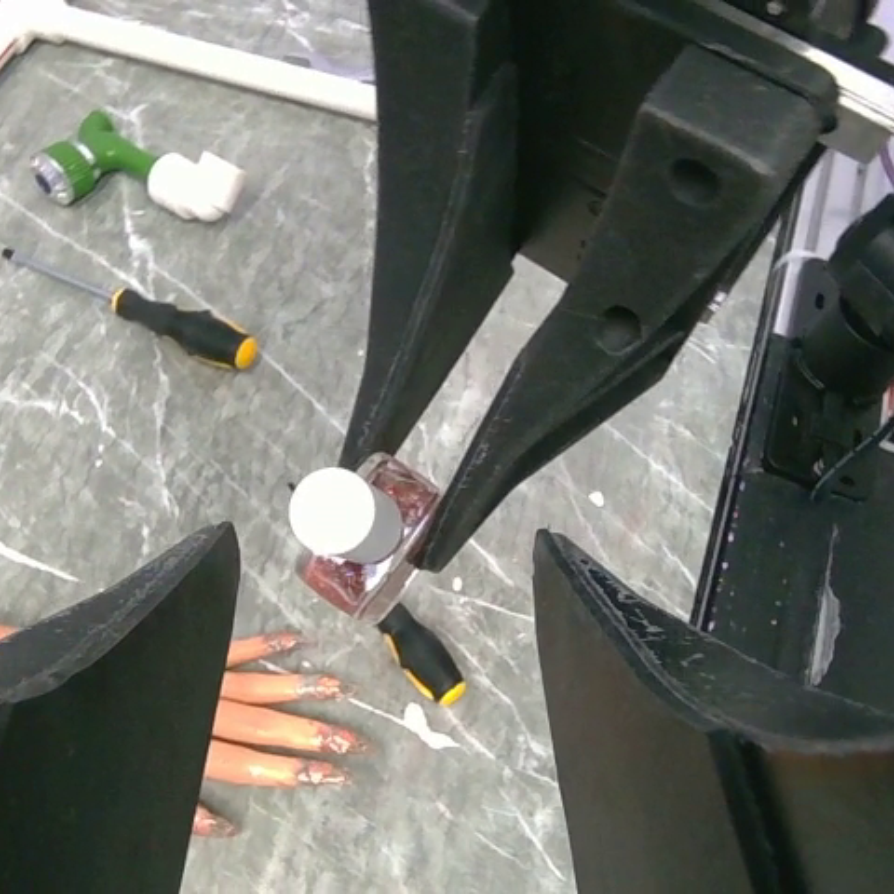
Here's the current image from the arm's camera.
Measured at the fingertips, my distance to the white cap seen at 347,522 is 0.5 inches.
